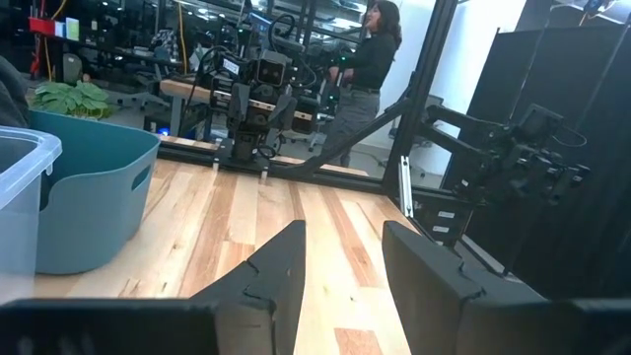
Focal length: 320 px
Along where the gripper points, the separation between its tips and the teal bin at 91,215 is 176 mm.
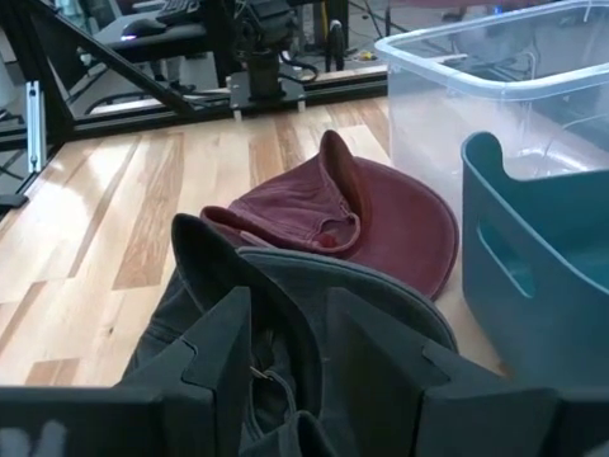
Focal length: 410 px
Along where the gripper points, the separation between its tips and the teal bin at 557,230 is 199 mm.
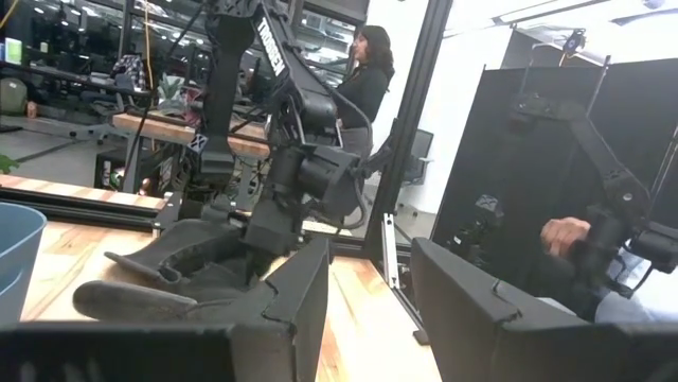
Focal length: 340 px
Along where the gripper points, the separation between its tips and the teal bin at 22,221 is 200 mm.
